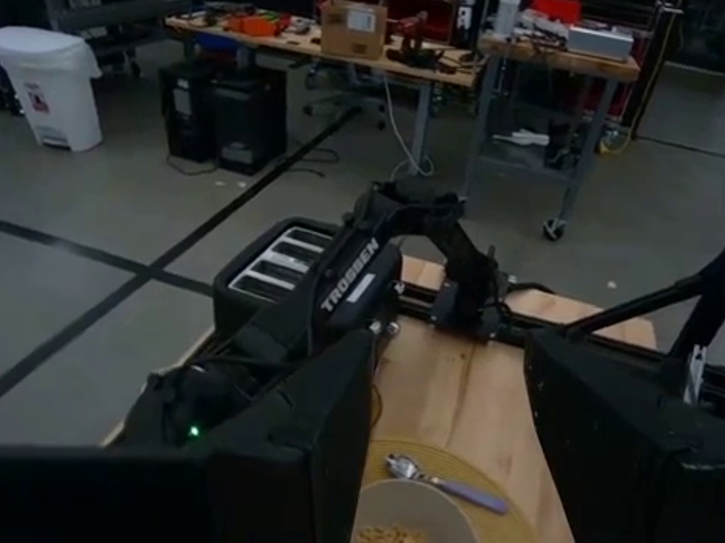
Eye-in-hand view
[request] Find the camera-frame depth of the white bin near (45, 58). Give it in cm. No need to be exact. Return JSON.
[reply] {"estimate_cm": 253}
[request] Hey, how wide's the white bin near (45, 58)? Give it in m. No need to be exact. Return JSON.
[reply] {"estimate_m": 0.44}
